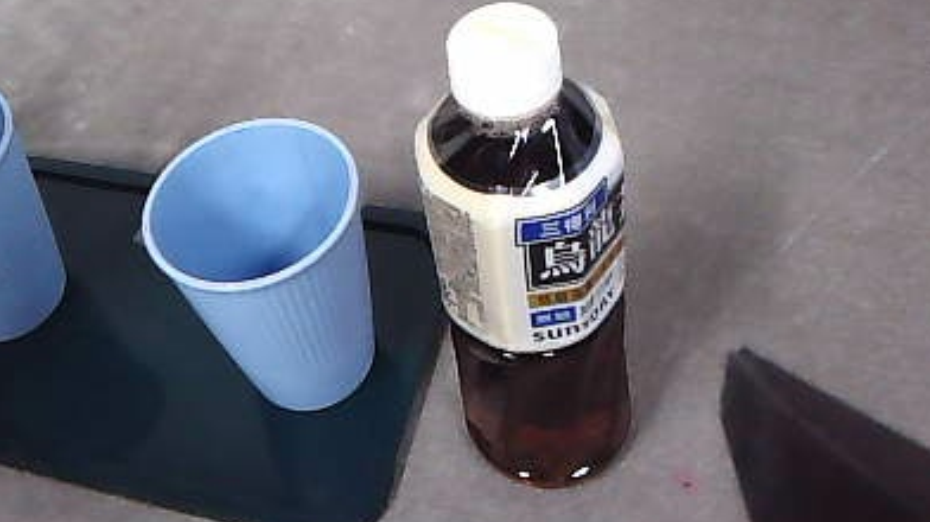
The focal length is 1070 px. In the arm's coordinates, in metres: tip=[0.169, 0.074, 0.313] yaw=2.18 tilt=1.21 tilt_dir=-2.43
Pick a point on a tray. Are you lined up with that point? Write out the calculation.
Tray: pixel (131, 397)
Spot straight below the gripper: below the image
Offset right in the image ≈ -0.159 m
Offset up in the image ≈ 0.198 m
Image right, in the arm's axes = (cos(yaw), sin(yaw)) = (cos(2.18), sin(2.18)) = (-0.572, 0.820)
Image up, in the arm's axes = (-sin(yaw), cos(yaw)) = (-0.820, -0.572)
Move = offset right × image right + offset up × image up = -0.159 × (-0.572, 0.820) + 0.198 × (-0.820, -0.572) = (-0.071, -0.244) m
Goal = tip + move = (0.169, 0.074) + (-0.071, -0.244) = (0.098, -0.170) m
Distance to move = √((-0.071)² + (-0.244)²) = 0.254 m
Lined up (within 0.02 m)? 0.254 ≥ 0.02, so no
